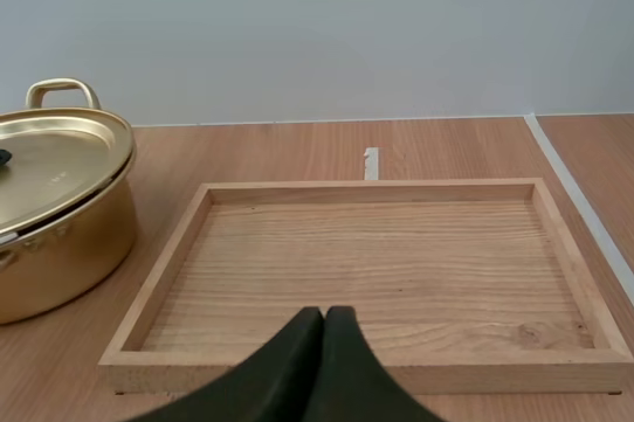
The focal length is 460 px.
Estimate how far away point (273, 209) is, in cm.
34.4
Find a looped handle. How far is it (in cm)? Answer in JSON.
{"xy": [55, 84], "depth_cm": 35.0}
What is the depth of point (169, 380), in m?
0.227
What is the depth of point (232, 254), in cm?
30.6
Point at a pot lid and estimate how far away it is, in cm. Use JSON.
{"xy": [66, 154], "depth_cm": 29.5}
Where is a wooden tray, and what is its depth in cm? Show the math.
Location: (466, 281)
Opposite edges: (141, 290), (595, 284)
Size in the image = √((595 − 141)² + (290 − 284)²) = 454 px
True size ≈ 26.0 cm
Distance = focal length × true size / size in the image = 460 × 26.0 / 454 = 26.3 cm
